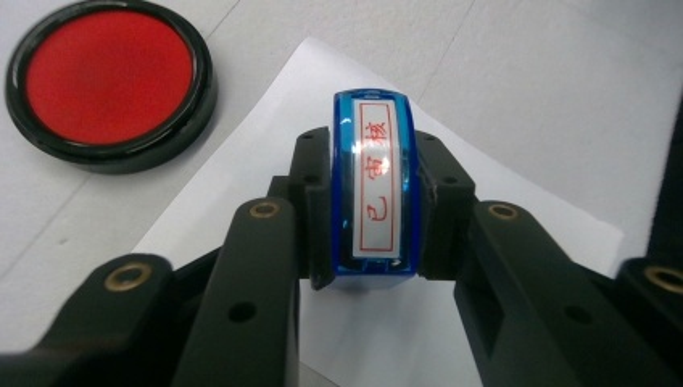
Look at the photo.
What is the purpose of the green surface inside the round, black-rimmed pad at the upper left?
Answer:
The surface inside the black rim is red, not green; it appears to be an ink pad.
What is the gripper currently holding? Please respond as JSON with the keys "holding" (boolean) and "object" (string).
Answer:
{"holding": true, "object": "blue stamp with a white label"}
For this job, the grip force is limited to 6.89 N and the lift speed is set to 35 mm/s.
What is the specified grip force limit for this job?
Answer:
6.89 N
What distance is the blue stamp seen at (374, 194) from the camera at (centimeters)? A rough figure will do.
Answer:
The photo places the blue stamp seen at (374, 194) at a depth of 9 centimeters.
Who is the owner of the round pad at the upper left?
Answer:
The photo does not show this.
